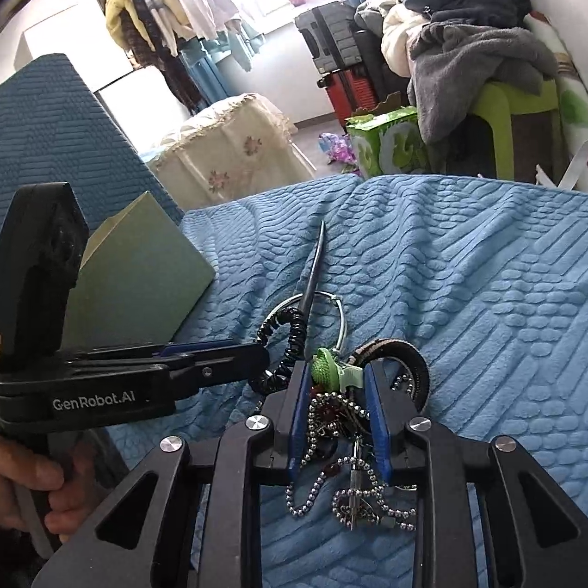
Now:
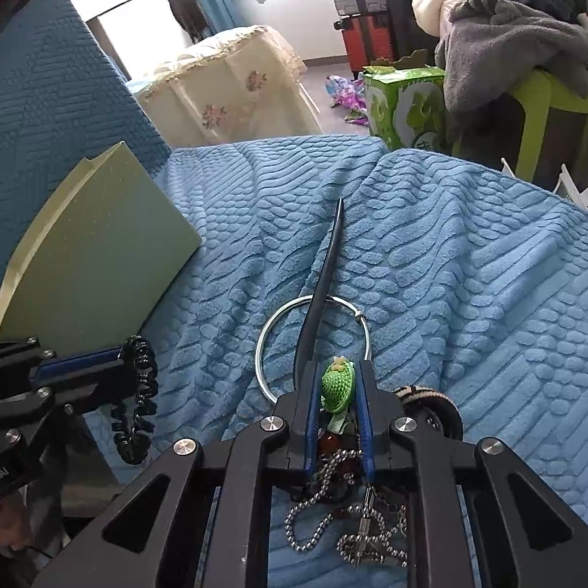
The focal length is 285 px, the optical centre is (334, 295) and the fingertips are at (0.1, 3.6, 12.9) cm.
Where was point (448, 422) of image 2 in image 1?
[415, 368]
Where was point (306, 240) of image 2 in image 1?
[295, 257]
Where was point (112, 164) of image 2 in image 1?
[141, 209]
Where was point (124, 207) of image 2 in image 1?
[152, 243]
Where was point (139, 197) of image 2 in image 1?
[162, 237]
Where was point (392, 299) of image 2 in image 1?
[365, 286]
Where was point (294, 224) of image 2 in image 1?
[287, 249]
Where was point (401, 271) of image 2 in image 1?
[371, 265]
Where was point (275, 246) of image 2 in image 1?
[273, 268]
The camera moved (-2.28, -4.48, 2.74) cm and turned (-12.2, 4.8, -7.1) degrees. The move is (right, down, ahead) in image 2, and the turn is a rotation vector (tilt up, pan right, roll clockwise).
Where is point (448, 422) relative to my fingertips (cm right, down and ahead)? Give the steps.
Match in image 1: (415, 368)
Lens distortion: too large to triangulate
Estimated depth ≈ 10.9 cm
Right of the camera ≈ 5.0 cm
Down from the camera ≈ 5.6 cm
Offset = (right, down, depth) − fingertips = (5.0, 5.6, 10.9) − (0.1, 3.6, 12.9) = (4.9, 2.0, -2.0) cm
Between the fingers? maybe
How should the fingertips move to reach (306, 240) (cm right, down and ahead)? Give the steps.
Match in image 1: (295, 257)
Lens distortion: small
Corrected for the turn = (295, 257) rotated by (12.2, -4.8, 7.1) degrees = (277, 185)
Shift in y = 185 − 240 = -55 px
Pixels from centre = 185 − 295 = -110 px
Depth = (focal length × move down − pixels from centre × move ahead) / shift = (285 × (-4.48) − (-110) × 2.74) / (-55) = (-1276.8 − (-301.4)) / (-55) = -975.4 / (-55) = 17.7 cm
Right of the camera = (x − centre x) × depth / focal length = (306 − 334) × 17.7 / 285 = -1.7 cm
Down from the camera = (y − centre y) × depth / focal length = (240 − 295) × 17.7 / 285 = -3.4 cm
Offset = (right, down, depth) − fingertips = (-1.7, -3.4, 17.7) − (0.1, 3.6, 12.9) = (-1.8, -7.0, 4.8) cm
Between the fingers? no
